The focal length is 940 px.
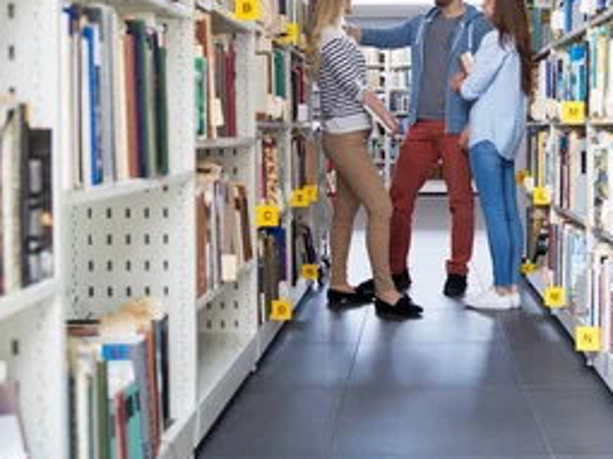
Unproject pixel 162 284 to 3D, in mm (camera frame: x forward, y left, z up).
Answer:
(2381, 345, -130)

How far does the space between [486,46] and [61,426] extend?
2905mm

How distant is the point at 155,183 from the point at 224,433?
863 mm

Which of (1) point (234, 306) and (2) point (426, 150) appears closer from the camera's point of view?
(1) point (234, 306)

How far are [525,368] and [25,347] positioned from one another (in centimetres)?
206

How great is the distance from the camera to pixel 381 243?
415 cm

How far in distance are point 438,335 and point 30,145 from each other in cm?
257

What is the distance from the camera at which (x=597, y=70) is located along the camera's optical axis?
10.3ft

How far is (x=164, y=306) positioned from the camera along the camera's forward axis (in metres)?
2.38

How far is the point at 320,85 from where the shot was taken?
162 inches

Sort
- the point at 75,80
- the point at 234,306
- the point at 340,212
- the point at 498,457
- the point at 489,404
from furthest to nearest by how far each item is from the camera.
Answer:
the point at 340,212 → the point at 234,306 → the point at 489,404 → the point at 498,457 → the point at 75,80

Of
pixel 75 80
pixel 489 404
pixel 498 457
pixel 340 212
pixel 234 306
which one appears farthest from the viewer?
pixel 340 212

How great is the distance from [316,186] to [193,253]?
8.67 feet

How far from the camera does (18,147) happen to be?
1369 millimetres

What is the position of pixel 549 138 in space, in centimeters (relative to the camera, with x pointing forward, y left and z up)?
(423, -112, 42)

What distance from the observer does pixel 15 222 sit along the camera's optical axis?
4.55ft

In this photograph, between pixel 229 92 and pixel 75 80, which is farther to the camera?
pixel 229 92

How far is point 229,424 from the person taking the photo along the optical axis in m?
2.73

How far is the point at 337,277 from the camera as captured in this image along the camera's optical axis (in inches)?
180

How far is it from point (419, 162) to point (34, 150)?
3260 millimetres

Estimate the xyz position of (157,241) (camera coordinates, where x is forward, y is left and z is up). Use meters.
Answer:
(2.37, 0.36, -0.02)

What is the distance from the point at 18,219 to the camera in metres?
1.40
